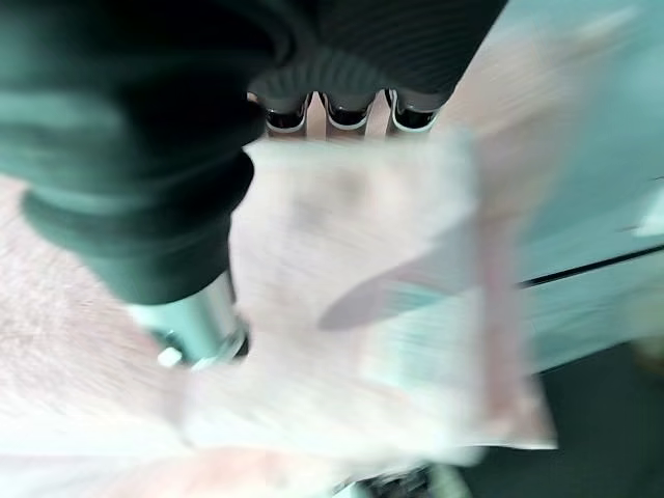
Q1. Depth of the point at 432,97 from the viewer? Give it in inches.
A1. Close to 3.5 in.

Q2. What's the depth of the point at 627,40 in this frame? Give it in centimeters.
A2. It's 20.4 cm away.

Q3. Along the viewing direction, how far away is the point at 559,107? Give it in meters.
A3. The depth is 0.221 m.

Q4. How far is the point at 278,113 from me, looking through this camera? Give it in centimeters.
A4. Depth: 11.7 cm.

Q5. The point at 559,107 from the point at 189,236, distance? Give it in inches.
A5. Roughly 10.4 in in a straight line.

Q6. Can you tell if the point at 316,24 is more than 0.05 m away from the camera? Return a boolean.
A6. true

